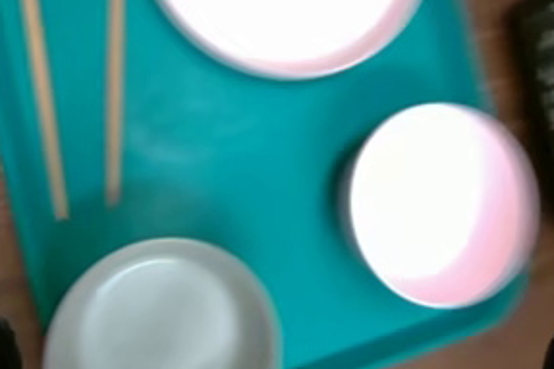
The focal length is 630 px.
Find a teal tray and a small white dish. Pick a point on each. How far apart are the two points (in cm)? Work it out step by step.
Teal tray: pixel (240, 140), depth ≈ 39.3 cm
Small white dish: pixel (163, 346), depth ≈ 36.6 cm
Offset in the image plane ≈ 12.8 cm
Depth offset = 39.3 - 36.6 = 2.7 cm
Total distance = sqrt(offset in the image plane^2 + depth offset^2) = sqrt(12.8^2 + 2.7^2) = 13.1 cm
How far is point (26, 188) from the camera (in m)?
0.352
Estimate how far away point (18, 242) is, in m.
0.358
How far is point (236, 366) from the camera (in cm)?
36.5
